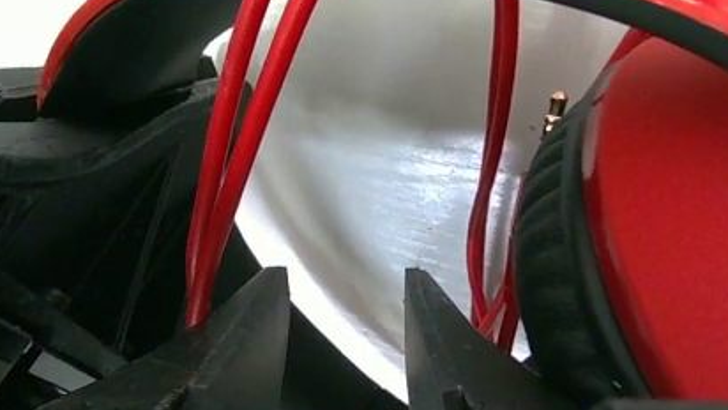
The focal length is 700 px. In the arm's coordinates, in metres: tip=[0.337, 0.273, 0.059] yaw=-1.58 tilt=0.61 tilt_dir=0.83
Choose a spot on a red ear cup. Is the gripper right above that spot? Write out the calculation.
Red ear cup: pixel (705, 250)
Going straight down, the gripper lands at: (424, 204)
Offset right in the image ≈ 0.066 m
Offset up in the image ≈ 0.046 m, ignoring height (the point only appears below the landing spot because of the viewpoint)
Image right, in the arm's axes = (cos(yaw), sin(yaw)) = (cos(-1.58), sin(-1.58)) = (-0.009, -1.000)
Image up, in the arm's axes = (-sin(yaw), cos(yaw)) = (1.000, -0.009)
Move = offset right · image right + offset up · image up = 0.066 · (-0.009, -1.000) + 0.046 · (1.000, -0.009) = (0.045, -0.066) m
Target = tip + move = (0.337, 0.273) + (0.045, -0.066) = (0.382, 0.207) m
Distance to move = √(0.045² + (-0.066)²) = 0.080 m
Lined up (within 0.02 m)? 0.080 ≥ 0.02, so no
